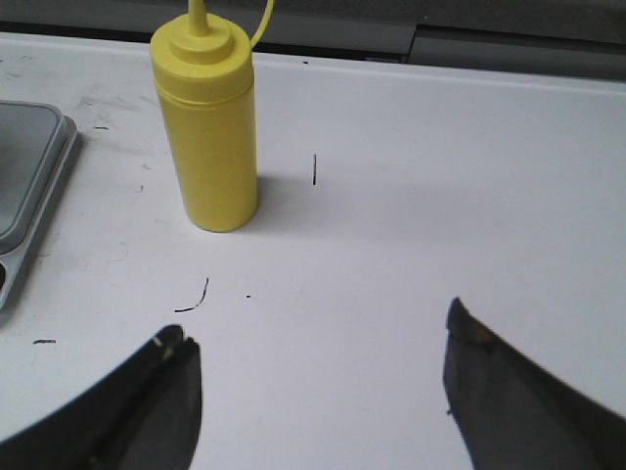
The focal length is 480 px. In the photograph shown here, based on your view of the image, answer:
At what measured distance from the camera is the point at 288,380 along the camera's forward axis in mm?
347

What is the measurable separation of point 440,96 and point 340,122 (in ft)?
0.404

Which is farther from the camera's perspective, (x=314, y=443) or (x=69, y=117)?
(x=69, y=117)

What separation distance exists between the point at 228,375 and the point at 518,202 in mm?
307

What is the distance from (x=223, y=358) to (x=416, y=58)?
0.404 meters

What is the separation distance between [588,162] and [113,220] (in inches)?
18.15

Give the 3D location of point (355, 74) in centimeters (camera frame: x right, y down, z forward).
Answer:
(5.1, -16.7, 54.3)

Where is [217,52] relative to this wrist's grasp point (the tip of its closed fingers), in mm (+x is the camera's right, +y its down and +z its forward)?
(-56, -131, 163)

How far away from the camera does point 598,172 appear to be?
488 millimetres

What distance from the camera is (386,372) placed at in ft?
1.167

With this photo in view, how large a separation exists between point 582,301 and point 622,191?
145 millimetres

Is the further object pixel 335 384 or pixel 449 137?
pixel 449 137

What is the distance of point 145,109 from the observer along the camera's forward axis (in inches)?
19.11

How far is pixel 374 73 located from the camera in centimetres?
54.5

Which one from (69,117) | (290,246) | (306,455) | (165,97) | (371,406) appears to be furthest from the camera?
(69,117)

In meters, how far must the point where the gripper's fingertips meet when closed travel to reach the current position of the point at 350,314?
0.267

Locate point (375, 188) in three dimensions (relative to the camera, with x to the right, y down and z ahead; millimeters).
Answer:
(61, -33, 454)

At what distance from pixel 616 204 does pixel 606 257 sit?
0.068 m

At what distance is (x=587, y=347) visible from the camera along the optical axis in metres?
0.379

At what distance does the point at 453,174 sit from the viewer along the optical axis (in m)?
0.471

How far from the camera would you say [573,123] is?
52.6 cm

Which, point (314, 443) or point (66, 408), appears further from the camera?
point (314, 443)

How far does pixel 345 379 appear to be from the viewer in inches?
13.80

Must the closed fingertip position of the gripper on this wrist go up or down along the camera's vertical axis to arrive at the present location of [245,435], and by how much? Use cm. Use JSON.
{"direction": "down", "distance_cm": 11.0}

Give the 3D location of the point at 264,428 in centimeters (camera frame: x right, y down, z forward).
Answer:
(-3.1, 13.8, 32.8)

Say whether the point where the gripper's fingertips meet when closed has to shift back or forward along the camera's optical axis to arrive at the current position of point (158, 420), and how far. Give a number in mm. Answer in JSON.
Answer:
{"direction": "back", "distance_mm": 26}

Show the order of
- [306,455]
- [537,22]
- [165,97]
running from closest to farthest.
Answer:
[165,97]
[306,455]
[537,22]
